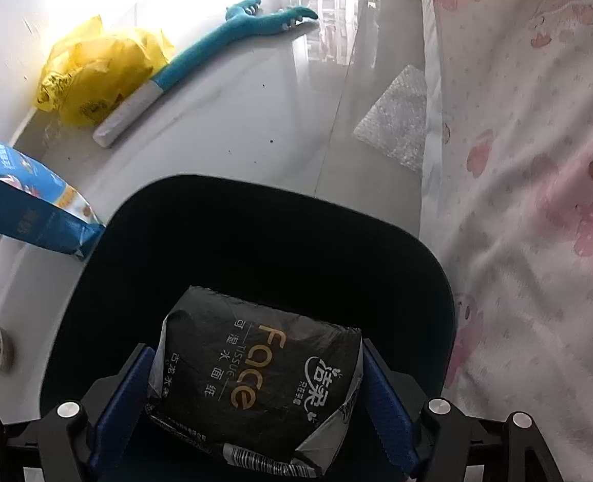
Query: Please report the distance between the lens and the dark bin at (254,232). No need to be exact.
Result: 19cm
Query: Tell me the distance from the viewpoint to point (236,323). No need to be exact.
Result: 11cm
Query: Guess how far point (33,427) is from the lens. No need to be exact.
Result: 5cm
